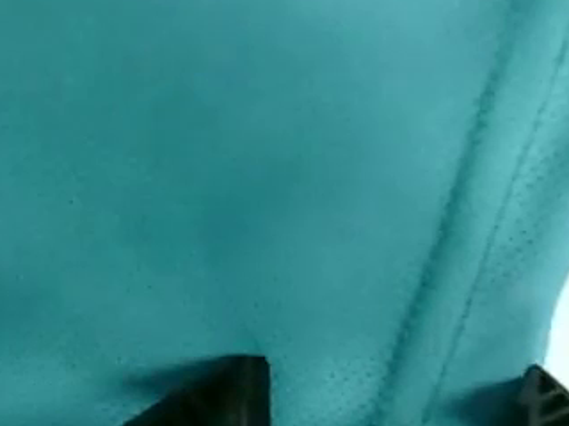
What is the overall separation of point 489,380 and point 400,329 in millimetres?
17

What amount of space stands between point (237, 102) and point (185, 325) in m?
0.037

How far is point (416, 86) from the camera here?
0.396 feet

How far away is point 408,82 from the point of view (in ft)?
0.396

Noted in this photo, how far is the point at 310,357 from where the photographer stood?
129 mm

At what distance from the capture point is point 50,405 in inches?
5.17

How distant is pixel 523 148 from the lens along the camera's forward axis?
121mm

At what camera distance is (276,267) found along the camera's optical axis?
128mm

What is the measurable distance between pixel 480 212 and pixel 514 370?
2.7 cm

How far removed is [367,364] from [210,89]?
5.0 cm

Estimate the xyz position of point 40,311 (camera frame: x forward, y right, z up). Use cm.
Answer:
(12.9, -3.9, -1.6)

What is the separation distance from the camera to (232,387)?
4.75 inches

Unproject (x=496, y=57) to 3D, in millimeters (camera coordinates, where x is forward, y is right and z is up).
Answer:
(119, 31, 23)

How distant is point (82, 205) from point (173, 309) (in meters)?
0.022

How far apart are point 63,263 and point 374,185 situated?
0.051 m

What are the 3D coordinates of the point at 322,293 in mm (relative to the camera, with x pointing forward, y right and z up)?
(128, 6, -13)

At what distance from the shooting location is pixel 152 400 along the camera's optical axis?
0.132 meters

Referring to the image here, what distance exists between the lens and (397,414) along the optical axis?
0.129 m
